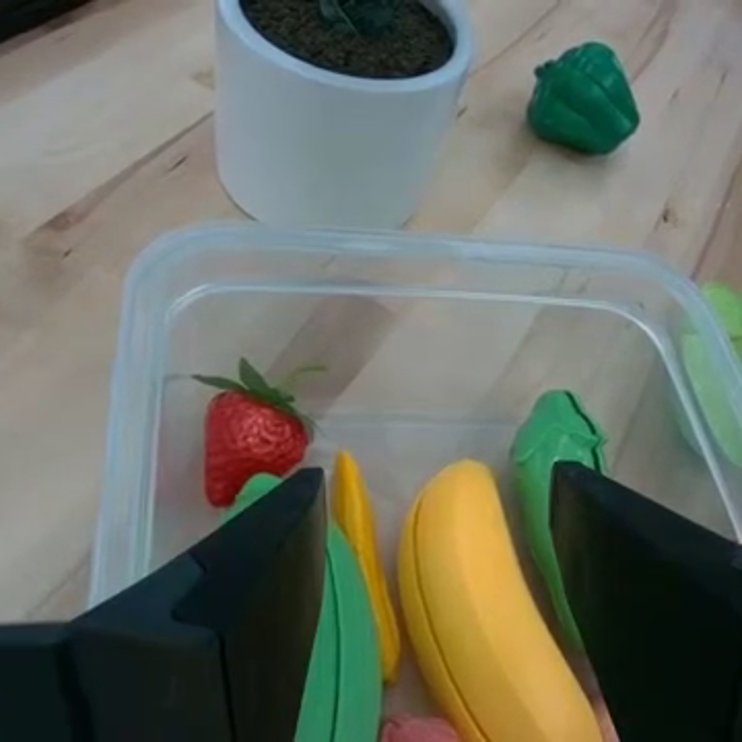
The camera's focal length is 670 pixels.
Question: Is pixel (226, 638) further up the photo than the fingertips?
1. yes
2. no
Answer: 2. no

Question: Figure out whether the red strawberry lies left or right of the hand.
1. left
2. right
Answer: 1. left

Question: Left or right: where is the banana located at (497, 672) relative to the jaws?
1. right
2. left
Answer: 1. right

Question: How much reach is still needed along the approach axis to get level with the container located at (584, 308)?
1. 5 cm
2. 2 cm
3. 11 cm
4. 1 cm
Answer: 3. 11 cm

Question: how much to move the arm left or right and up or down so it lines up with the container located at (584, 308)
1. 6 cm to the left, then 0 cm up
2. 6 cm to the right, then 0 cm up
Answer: 2. 6 cm to the right, then 0 cm up

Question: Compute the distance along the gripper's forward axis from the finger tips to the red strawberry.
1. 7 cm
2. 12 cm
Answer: 1. 7 cm

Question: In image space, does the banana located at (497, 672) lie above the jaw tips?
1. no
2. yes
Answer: 1. no

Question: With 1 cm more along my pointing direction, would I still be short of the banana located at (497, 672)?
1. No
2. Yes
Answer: 2. Yes

